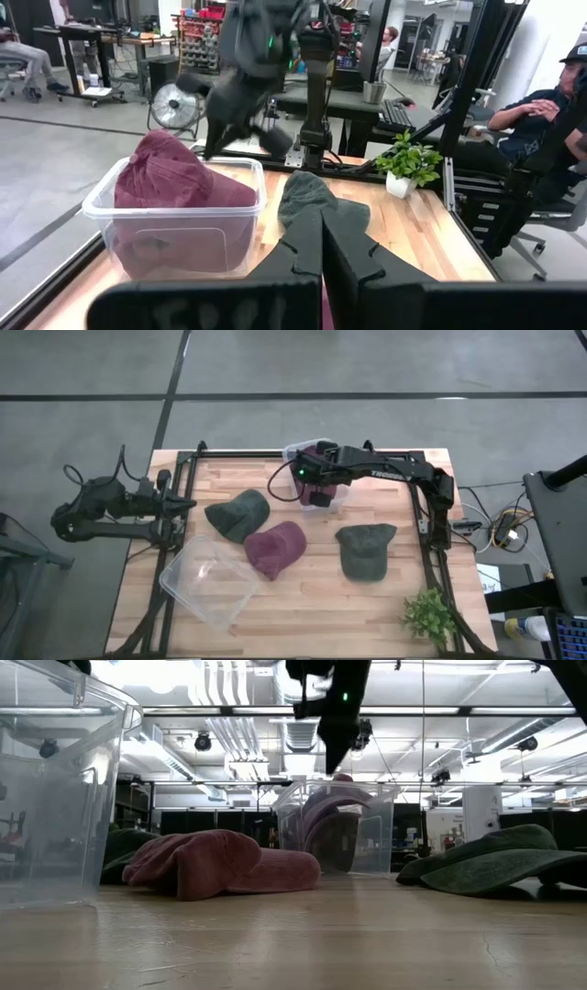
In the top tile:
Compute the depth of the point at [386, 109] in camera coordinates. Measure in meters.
1.239m.
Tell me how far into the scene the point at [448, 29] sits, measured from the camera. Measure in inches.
155.3in.
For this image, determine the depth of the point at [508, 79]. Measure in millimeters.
3571mm.
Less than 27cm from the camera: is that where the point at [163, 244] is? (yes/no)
No.
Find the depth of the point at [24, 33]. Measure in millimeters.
3522mm.
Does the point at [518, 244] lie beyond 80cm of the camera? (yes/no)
Yes.
